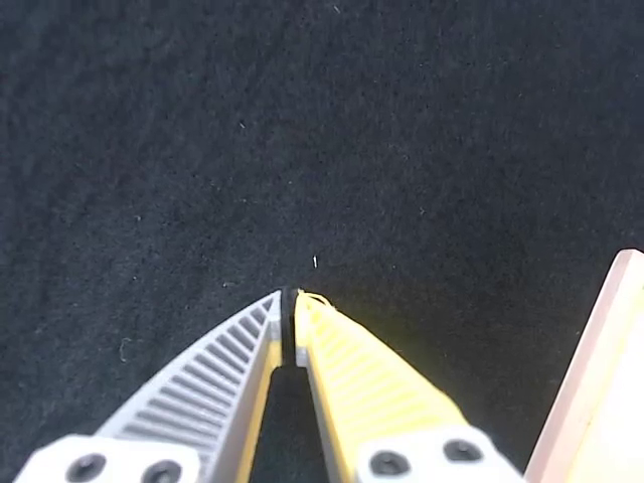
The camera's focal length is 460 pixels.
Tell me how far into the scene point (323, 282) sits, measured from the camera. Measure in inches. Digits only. 6.6
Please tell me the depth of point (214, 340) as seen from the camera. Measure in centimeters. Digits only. 11.5
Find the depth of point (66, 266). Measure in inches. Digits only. 6.1
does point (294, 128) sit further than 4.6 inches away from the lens yes
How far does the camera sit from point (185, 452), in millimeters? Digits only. 74
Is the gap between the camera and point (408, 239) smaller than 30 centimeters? yes
